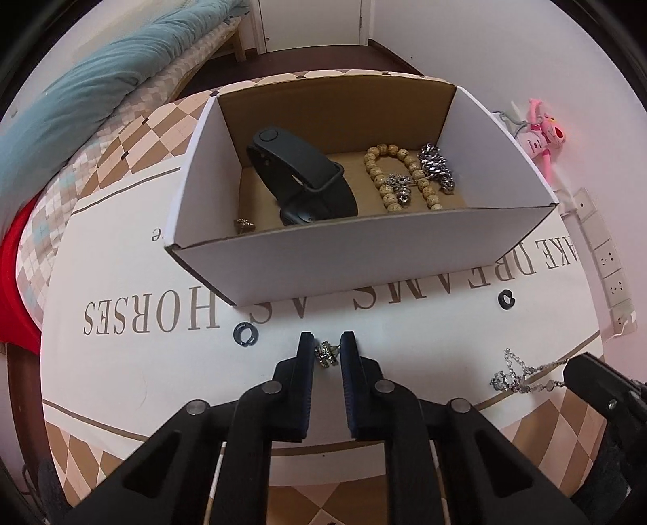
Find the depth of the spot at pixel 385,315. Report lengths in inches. 5.3 inches
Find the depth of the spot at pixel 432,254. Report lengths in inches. 4.5 inches
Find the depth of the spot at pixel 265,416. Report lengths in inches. 2.6 inches
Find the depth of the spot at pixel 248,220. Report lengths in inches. 6.3 inches
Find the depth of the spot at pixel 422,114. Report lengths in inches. 6.1 inches
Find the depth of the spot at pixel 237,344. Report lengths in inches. 5.1 inches
